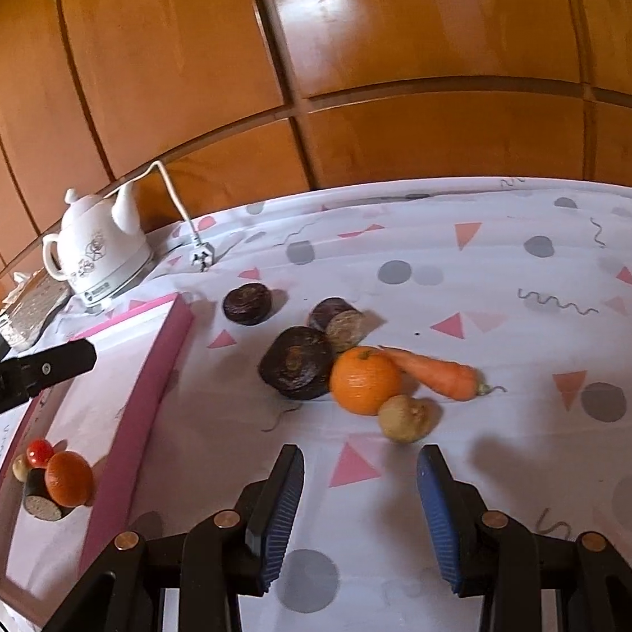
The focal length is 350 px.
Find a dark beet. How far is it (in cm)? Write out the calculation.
Location: (297, 365)
Endpoints: (290, 398), (301, 327)
Size in pixels = sqrt((301 - 290)^2 + (398 - 327)^2) = 72 px
Actual size: about 4.6 cm
Depth = focal length * actual size / size in pixels = 350 * 4.6 / 72 = 22.4 cm
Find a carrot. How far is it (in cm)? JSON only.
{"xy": [456, 380], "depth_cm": 18.6}
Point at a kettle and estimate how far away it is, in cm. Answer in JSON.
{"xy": [103, 248], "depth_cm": 38.2}
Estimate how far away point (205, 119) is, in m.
0.377
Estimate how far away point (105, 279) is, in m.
0.405
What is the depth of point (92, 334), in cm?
30.9
